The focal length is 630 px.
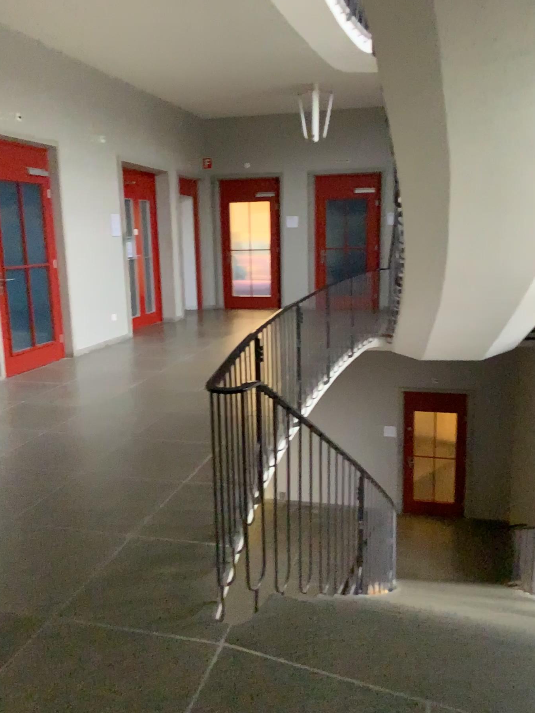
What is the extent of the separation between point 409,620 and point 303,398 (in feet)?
8.58

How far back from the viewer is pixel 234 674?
6.87 ft

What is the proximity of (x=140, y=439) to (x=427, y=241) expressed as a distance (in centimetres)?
258

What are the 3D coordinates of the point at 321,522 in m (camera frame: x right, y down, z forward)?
(0.27, 0.84, 3.20)

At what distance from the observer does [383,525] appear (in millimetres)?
4732

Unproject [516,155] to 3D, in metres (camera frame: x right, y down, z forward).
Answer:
(1.57, -1.27, 3.91)

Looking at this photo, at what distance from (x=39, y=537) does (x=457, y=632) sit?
1.94 metres

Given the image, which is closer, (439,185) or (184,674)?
(184,674)

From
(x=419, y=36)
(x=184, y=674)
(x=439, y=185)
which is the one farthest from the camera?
(x=439, y=185)

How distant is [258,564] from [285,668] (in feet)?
2.48

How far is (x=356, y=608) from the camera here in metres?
2.44

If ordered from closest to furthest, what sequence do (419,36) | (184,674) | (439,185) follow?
(184,674) < (419,36) < (439,185)

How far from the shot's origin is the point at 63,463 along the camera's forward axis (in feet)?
13.0

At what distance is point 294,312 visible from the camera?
15.4 feet

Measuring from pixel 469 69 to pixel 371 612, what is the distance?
2747 millimetres

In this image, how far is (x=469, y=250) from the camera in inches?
189

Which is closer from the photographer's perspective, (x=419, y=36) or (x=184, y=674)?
(x=184, y=674)

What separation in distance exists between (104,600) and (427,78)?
123 inches

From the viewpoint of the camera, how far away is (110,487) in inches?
142

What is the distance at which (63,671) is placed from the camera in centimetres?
213

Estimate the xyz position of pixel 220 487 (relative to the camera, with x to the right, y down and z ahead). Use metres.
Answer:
(-0.18, 0.51, 2.46)

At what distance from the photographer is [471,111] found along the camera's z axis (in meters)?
3.59
